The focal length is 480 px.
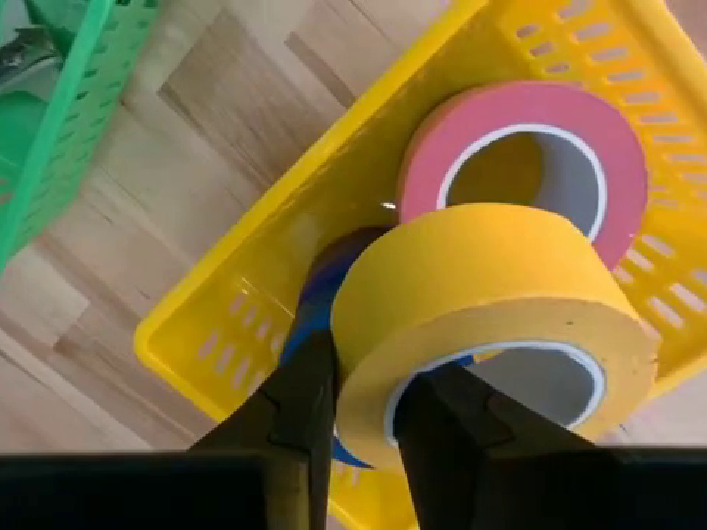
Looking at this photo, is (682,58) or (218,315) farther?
(218,315)

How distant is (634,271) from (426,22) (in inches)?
4.17

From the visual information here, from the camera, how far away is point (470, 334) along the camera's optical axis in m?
0.082

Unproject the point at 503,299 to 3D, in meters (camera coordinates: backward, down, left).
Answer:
(-0.077, 0.005, -0.023)

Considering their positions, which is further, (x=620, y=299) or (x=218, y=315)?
(x=218, y=315)

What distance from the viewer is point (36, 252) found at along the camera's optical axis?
0.616ft

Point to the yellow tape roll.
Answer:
(488, 318)

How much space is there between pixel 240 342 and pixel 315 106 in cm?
8.6

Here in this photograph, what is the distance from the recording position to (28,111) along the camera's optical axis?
0.164m

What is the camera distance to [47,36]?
14.9cm

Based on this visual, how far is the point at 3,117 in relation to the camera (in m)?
0.165

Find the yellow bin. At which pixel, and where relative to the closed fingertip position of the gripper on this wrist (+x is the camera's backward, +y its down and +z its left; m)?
[209, 331], offset (-0.046, 0.004, 0.051)

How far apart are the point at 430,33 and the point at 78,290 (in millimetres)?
172

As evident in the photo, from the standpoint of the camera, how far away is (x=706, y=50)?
15.6cm

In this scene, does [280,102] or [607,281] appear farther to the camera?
[280,102]

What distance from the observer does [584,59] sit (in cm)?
12.9

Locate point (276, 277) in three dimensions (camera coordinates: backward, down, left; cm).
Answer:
(-18.5, 0.5, 3.0)

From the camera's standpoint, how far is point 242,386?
154 mm

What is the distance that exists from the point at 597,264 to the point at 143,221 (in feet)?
0.515
